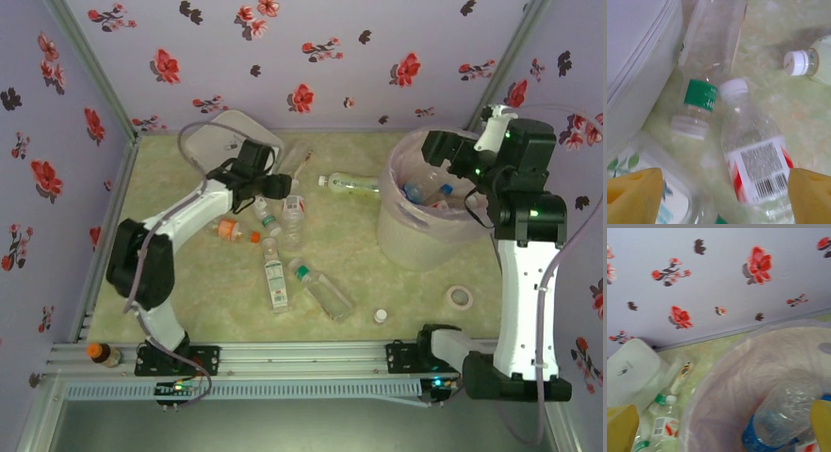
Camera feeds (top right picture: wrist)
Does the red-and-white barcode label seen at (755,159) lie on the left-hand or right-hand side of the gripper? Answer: right
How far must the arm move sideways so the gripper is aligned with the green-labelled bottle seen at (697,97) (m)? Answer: 0.029 metres to the left
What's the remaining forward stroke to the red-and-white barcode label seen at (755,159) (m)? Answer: approx. 0.061 metres
